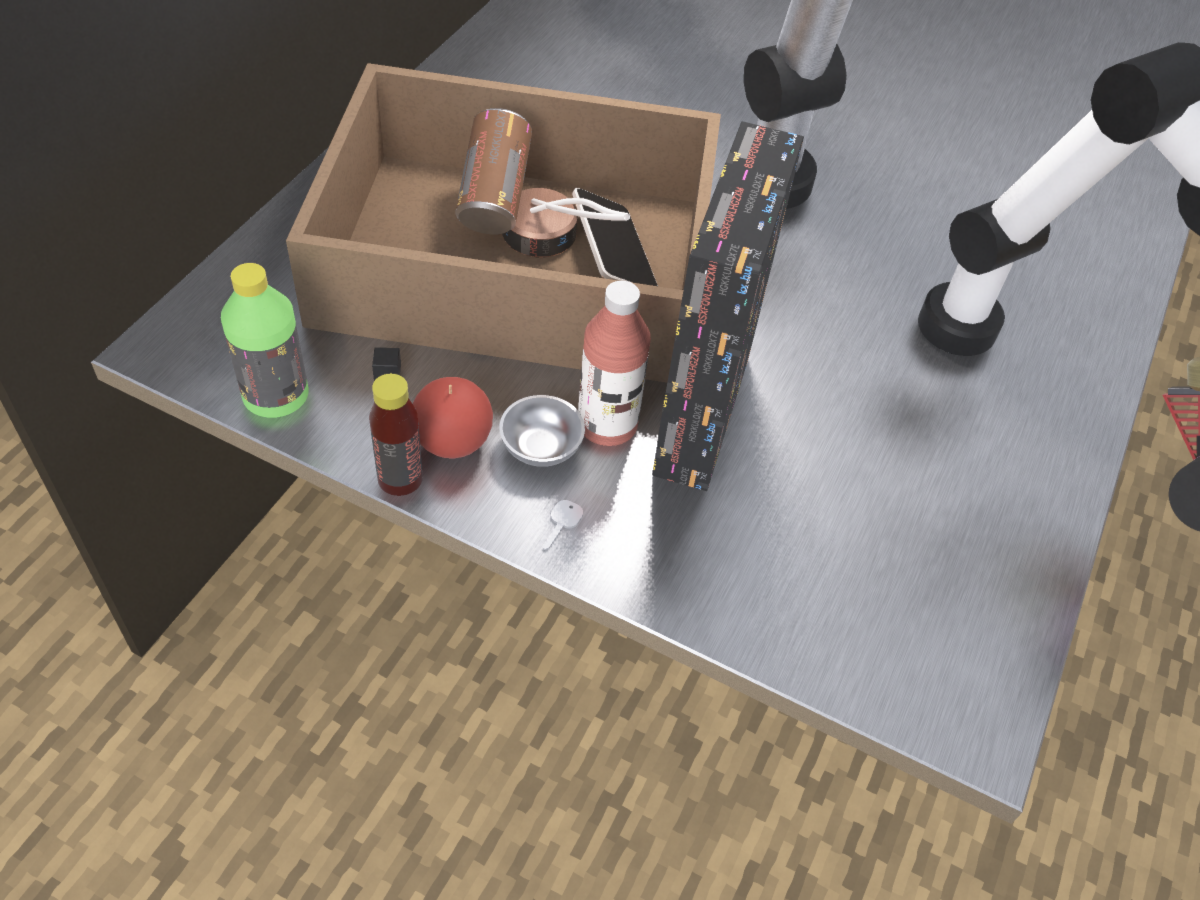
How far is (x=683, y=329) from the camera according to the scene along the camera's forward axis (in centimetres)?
96.3

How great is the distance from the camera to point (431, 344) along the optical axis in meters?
1.207

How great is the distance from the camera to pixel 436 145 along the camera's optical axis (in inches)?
53.71

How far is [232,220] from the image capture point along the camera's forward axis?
61.05 inches

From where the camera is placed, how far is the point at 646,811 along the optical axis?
5.576 feet

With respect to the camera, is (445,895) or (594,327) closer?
(594,327)

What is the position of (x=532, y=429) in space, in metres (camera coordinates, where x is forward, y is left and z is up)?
(1.146, 0.067, 0.020)

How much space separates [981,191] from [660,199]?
1.320 feet

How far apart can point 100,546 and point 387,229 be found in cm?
64.0

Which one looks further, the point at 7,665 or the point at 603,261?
the point at 7,665

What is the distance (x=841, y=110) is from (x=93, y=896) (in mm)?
1450

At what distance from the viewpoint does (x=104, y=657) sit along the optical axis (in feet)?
5.873

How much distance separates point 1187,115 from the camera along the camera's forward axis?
0.941 m

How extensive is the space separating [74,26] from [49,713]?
102.9 centimetres

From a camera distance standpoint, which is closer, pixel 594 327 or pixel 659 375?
pixel 594 327

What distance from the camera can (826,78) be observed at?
4.157ft

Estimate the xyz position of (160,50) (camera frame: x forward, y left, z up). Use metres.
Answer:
(1.302, 0.492, 0.447)

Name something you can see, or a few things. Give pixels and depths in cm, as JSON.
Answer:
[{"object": "bottle", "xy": [264, 344], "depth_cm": 105.8}]
